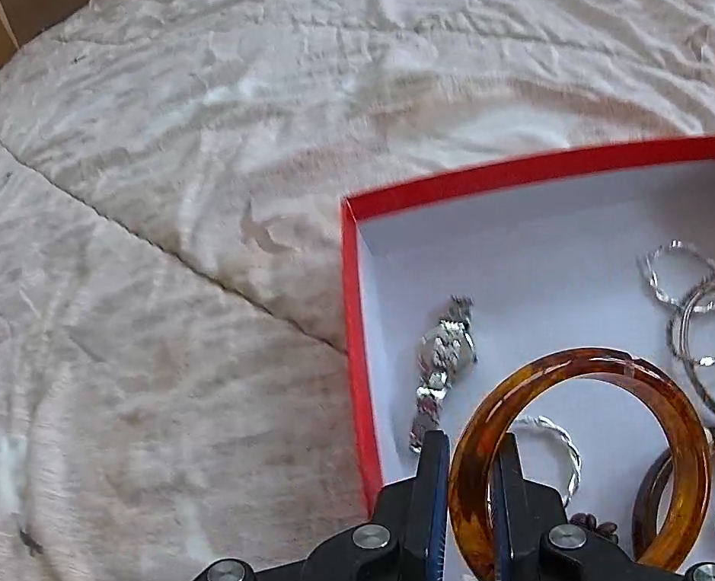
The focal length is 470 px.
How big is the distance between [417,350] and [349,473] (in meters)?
0.057

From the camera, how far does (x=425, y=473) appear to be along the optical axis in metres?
0.096

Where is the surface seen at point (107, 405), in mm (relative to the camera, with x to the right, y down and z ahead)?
(-130, 54, 210)

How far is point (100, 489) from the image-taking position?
0.183 m

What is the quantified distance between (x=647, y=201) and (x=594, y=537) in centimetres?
18.7

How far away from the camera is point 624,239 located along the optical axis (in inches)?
7.47

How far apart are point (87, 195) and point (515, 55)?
36.3 cm

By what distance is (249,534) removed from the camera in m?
0.155

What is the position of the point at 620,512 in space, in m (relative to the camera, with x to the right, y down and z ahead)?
(0.086, 0.075, 0.127)

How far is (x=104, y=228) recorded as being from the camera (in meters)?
0.302

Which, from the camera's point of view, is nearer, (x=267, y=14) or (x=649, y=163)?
(x=649, y=163)

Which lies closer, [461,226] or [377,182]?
[461,226]

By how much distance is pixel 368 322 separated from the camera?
7.12 inches

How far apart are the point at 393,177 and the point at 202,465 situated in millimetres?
172

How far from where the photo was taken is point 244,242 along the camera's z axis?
9.52 inches

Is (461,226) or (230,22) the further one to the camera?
(230,22)

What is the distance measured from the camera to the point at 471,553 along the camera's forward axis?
97 mm

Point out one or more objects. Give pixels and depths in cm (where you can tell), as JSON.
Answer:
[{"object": "amber bangle", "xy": [579, 461]}, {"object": "bed", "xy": [229, 127], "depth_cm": 33.4}]
